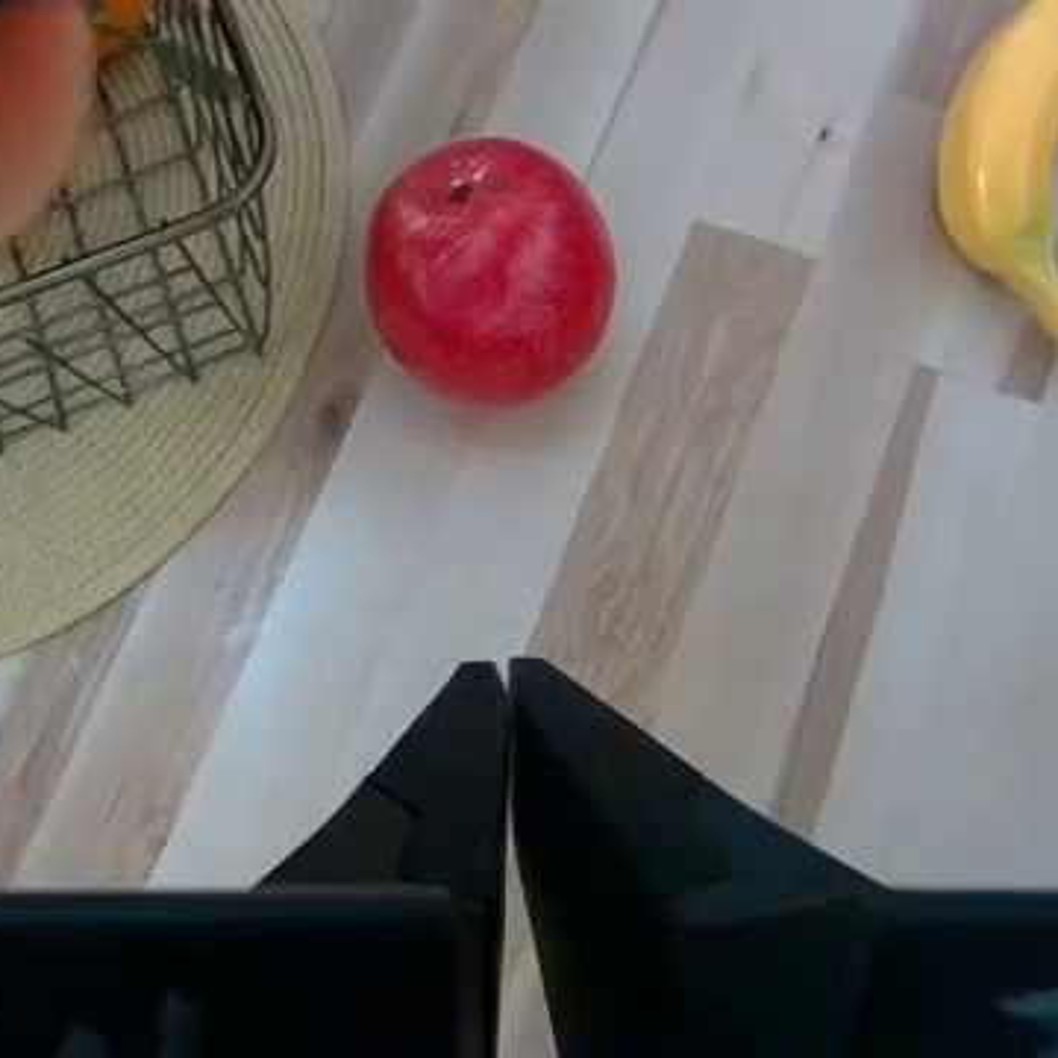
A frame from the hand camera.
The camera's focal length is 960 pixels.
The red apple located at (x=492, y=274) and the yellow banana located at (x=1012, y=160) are 19 cm apart.
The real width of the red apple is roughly 8 cm.
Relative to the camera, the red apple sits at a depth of 28 cm.
